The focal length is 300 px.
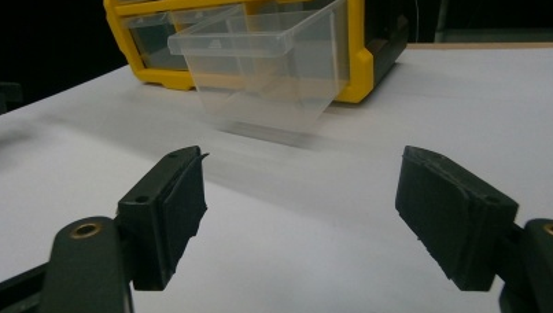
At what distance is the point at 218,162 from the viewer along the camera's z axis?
0.868 feet

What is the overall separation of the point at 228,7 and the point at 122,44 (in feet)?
0.772

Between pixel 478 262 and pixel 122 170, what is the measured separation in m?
0.283

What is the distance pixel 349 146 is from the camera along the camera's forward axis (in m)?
0.252

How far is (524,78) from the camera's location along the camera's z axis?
0.301 m

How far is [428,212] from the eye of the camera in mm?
86

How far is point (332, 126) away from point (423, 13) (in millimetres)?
1546

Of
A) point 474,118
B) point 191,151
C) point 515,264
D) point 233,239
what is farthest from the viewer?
point 474,118

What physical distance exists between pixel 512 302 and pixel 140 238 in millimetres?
85

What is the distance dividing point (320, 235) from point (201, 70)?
17.2 cm

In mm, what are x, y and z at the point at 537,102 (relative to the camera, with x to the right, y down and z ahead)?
(231, -48, 262)

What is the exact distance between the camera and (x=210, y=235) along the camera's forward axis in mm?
194

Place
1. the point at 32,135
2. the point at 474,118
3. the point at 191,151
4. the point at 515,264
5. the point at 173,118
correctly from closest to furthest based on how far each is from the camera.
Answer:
the point at 515,264
the point at 191,151
the point at 474,118
the point at 173,118
the point at 32,135

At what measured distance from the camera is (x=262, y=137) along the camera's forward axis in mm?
287

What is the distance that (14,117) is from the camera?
0.458 m

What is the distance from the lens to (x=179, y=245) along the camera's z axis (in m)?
0.080

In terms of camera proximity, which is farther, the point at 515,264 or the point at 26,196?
the point at 26,196

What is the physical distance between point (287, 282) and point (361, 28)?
0.218 m

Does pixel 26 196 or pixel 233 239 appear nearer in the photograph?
pixel 233 239

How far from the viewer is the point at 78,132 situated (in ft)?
1.221

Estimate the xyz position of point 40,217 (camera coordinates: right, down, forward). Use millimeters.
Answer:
(-191, 49, 239)

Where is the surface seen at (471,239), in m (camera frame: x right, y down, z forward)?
(0.047, 0.020, 0.072)

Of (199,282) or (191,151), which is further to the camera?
(199,282)
